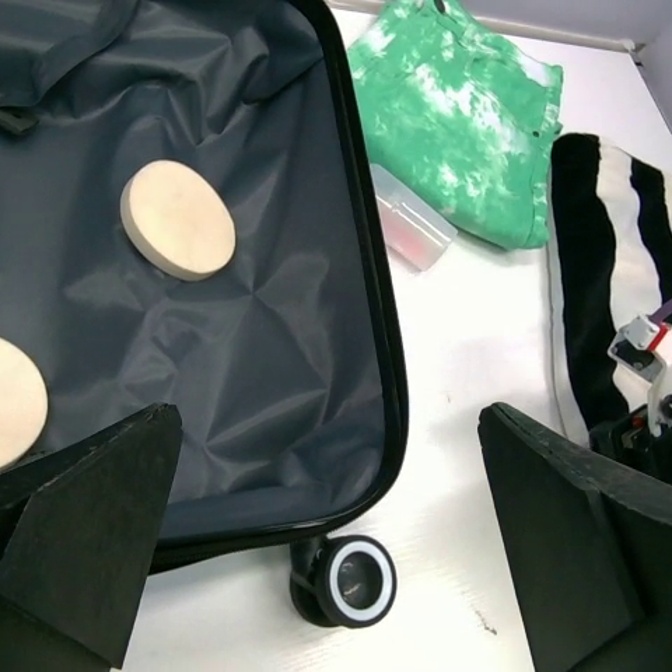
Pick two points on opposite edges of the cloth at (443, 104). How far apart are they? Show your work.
Physical size ≈ 23.8 cm
Endpoints: (352, 46), (546, 171)
Size in the image = √((546 - 352)² + (171 - 46)²) = 231 px
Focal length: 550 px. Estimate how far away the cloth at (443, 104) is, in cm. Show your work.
Distance = focal length · physical size / size in the image = 550 · 23.8 / 231 = 56.7 cm
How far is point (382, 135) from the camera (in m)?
0.491
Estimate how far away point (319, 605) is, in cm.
34.6
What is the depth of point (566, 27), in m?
0.767
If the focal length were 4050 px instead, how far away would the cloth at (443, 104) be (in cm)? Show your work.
Distance = focal length · physical size / size in the image = 4050 · 23.8 / 231 = 417.3 cm
